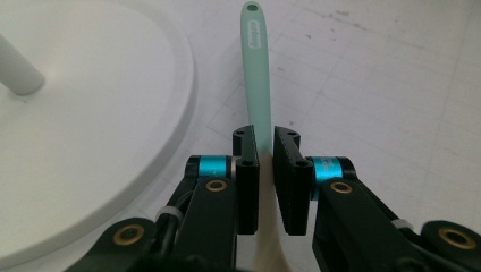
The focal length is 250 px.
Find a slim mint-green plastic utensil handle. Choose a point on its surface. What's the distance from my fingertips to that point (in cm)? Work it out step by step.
Where the fingertips would meet: at (261, 152), depth ≈ 11.4 cm
Slim mint-green plastic utensil handle: at (253, 20), depth ≈ 14.2 cm
Ahead = object depth − fingertip depth = 14.2 − 11.4 = 2.8 cm
Right of the fingertips ≈ -0.2 cm
Down from the fingertips ≈ -7.4 cm
Straight-line distance = √(ahead² + right² + down²) = √(2.8² + (-0.2)² + (-7.4)²) = 7.9 cm
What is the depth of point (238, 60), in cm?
17.9
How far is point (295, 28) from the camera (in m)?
0.20
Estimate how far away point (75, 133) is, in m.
0.14
